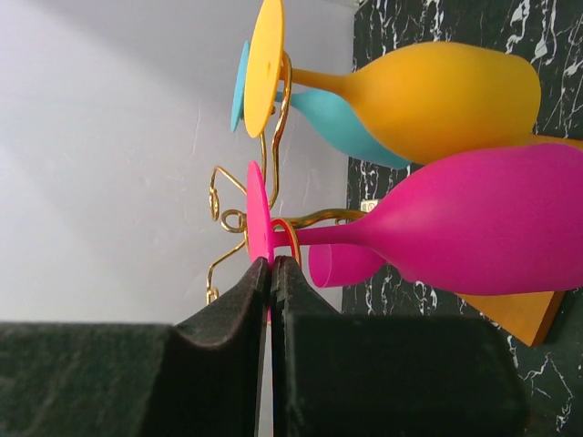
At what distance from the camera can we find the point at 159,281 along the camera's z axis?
2.278 feet

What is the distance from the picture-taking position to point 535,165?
157 mm

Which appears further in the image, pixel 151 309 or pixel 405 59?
pixel 151 309

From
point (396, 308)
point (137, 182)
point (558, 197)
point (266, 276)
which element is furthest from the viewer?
point (137, 182)

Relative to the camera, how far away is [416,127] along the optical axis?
0.693 ft

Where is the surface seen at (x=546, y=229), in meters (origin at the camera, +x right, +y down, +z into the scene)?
(0.109, 0.003, 0.153)

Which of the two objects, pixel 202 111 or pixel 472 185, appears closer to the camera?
pixel 472 185

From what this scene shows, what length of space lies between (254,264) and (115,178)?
61.9cm

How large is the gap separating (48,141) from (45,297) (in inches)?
10.80

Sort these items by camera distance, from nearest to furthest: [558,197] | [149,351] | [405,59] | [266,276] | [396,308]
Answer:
1. [149,351]
2. [266,276]
3. [558,197]
4. [405,59]
5. [396,308]

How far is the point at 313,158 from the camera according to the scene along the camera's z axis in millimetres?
786

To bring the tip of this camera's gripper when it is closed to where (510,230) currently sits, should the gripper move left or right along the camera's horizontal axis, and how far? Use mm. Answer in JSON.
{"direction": "right", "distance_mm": 103}

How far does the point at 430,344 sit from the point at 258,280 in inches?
3.25

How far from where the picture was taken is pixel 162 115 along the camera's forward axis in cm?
67.8

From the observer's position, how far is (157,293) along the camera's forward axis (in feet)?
2.276

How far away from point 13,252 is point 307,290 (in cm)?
70.1

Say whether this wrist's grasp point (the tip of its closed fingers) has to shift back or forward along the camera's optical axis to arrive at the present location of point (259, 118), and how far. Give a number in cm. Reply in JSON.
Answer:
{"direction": "forward", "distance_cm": 4.3}

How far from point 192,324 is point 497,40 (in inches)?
20.62

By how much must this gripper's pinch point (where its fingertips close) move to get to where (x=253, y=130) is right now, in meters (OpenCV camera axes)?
(-0.013, -0.068, 0.052)

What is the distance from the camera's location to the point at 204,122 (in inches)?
27.75

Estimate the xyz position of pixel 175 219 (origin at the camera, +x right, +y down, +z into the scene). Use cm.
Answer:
(-22.7, -0.4, 69.7)

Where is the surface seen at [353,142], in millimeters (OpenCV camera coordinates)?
(54, -69, 313)

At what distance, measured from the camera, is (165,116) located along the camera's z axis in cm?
68.0

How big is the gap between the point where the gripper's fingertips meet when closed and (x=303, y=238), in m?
0.019

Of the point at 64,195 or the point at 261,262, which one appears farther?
the point at 64,195

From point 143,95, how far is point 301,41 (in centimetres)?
35.1

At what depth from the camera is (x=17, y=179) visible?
0.604 metres
